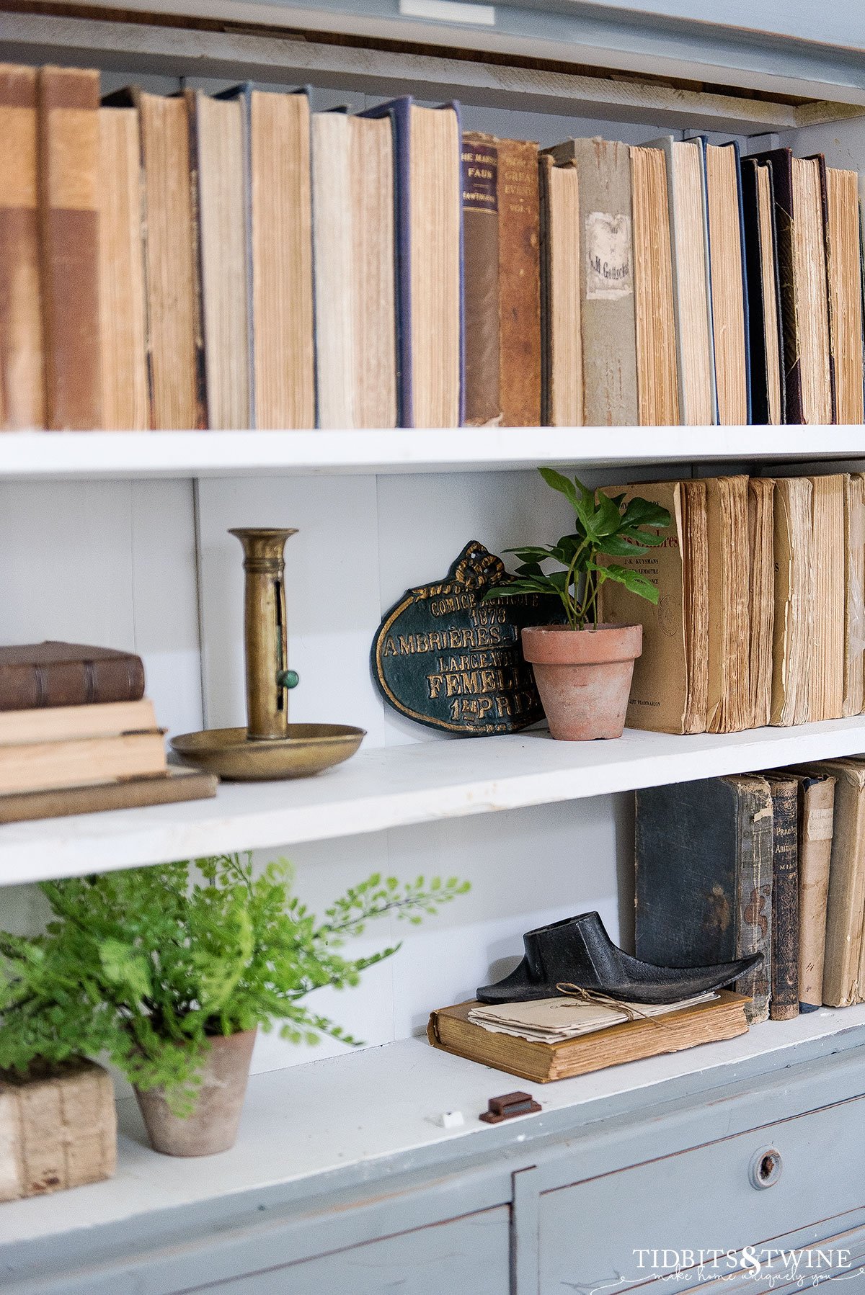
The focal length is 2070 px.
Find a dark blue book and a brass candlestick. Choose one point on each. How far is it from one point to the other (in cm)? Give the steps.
Dark blue book: at (427, 262), depth ≈ 122.2 cm
Brass candlestick: at (267, 686), depth ≈ 129.9 cm
Offset across the image ≈ 27.1 cm
Depth offset = 129.9 - 122.2 = 7.7 cm
Distance = √(offset across the image² + depth offset²) = √(27.1² + 7.7²) = 28.2 cm
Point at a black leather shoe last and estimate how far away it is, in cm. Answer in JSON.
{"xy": [602, 968], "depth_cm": 146.1}
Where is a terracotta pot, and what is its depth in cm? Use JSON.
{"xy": [209, 1102], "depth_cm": 123.8}
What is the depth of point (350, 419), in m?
1.20
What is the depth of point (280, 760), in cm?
126.6
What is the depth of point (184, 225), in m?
1.15
